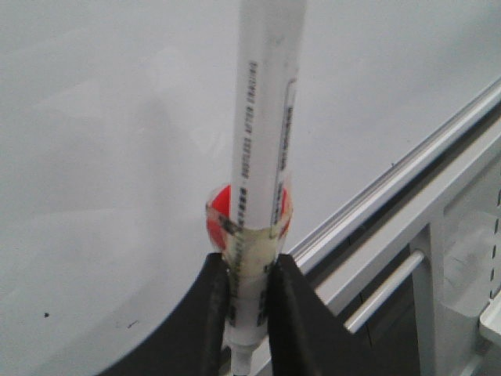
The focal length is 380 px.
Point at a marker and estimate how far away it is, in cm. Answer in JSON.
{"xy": [270, 23], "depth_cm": 8.5}
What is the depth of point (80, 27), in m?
0.121
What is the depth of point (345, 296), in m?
0.263
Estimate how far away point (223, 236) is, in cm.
11.6
